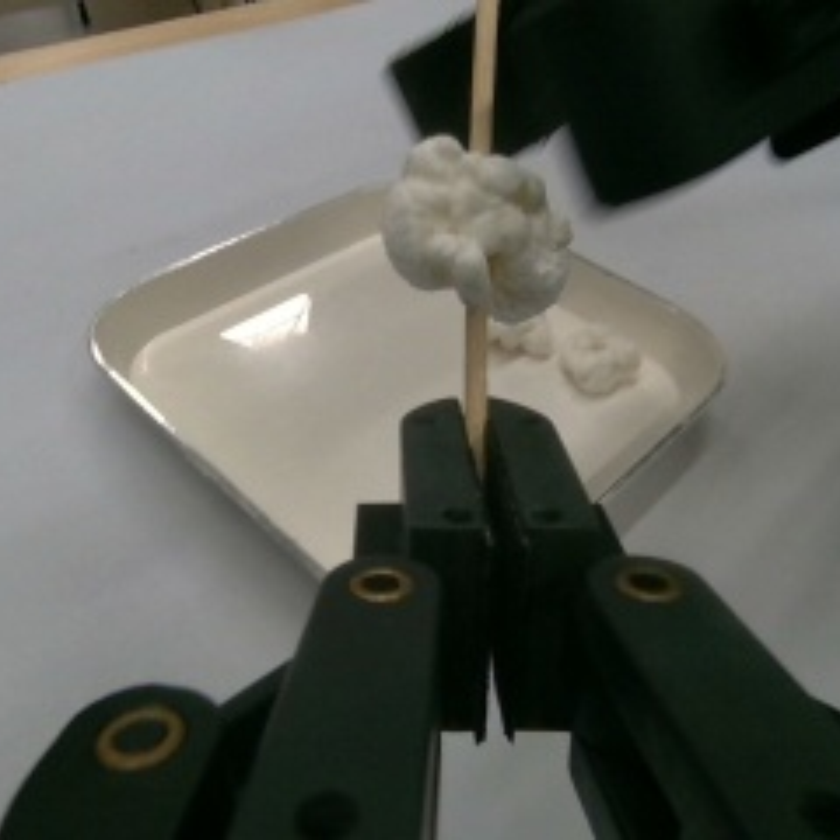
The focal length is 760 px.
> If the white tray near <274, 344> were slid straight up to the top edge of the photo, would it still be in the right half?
No
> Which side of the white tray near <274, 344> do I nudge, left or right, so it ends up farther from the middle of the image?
Right
